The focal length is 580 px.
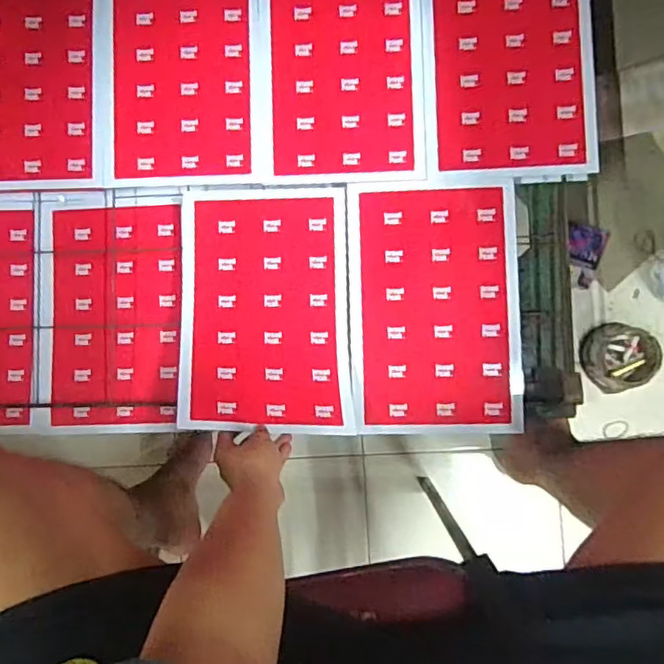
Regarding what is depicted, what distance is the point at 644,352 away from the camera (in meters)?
0.964

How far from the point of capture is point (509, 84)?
805mm

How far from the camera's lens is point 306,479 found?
944 millimetres

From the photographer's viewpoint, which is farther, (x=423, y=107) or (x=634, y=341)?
(x=634, y=341)

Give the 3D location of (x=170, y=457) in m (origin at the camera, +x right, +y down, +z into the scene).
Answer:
(-0.264, 0.203, 0.911)

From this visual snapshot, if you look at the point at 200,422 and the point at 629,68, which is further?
the point at 629,68

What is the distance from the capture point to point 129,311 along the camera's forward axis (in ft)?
2.625

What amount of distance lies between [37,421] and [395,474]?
0.552m

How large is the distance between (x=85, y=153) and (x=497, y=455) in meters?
0.762

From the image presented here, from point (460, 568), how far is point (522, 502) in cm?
45.3

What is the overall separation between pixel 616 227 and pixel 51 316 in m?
0.886

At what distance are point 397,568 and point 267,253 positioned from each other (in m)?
0.422

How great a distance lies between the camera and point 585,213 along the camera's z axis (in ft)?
3.216

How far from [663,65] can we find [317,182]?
2.058 feet

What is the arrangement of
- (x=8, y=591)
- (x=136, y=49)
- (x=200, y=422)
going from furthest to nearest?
(x=136, y=49) → (x=200, y=422) → (x=8, y=591)

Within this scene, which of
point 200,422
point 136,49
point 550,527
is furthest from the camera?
point 550,527

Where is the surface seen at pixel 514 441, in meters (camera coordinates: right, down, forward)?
(0.269, 0.167, 0.939)

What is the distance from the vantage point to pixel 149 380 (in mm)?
787

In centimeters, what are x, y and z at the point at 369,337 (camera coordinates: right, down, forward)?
(4.3, 0.8, 77.8)

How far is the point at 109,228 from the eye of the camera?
2.625ft

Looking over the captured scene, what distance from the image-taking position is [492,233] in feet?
2.607

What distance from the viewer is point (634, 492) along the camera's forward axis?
0.535 meters
